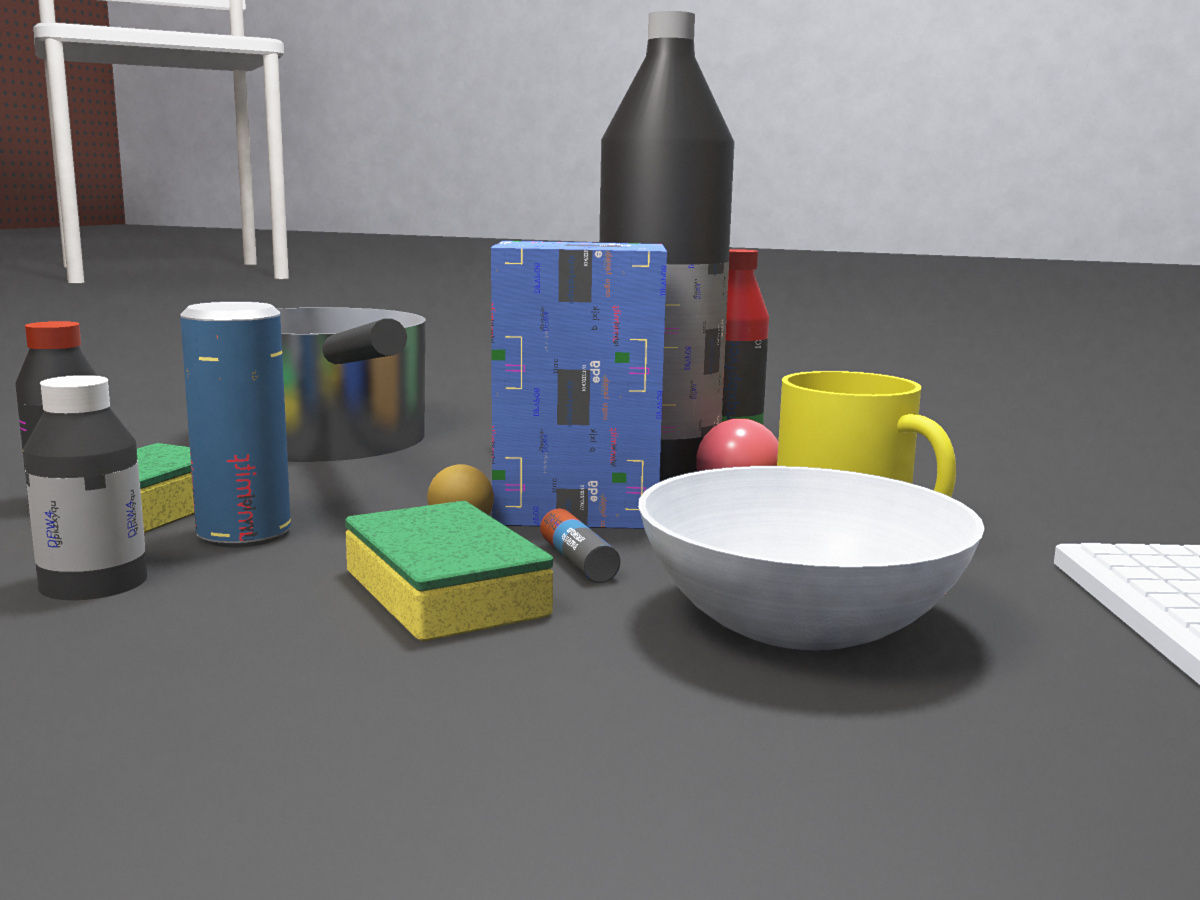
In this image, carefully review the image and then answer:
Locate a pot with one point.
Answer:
[352,393]

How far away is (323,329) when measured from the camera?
95.1 centimetres

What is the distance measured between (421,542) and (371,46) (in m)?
3.725

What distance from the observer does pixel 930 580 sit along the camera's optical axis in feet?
1.514

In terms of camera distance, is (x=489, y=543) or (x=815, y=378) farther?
(x=815, y=378)

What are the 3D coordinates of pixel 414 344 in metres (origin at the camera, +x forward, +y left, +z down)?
(0.848, 0.143, -0.081)

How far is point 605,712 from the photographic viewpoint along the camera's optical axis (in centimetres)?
43.9

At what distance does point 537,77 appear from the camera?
372.0 cm

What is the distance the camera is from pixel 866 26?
335.6cm

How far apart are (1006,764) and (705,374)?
0.373m

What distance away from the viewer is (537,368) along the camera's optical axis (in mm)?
648

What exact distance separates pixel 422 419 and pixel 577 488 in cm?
25.8

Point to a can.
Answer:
[236,422]

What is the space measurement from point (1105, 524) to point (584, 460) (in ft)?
1.101

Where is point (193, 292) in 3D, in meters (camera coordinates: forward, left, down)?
(1.942, 0.719, -0.278)

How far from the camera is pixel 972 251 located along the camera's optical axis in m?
3.401

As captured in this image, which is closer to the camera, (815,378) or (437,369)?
(815,378)

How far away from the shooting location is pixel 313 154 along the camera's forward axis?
4054 millimetres

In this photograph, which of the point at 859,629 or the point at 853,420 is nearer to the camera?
the point at 859,629
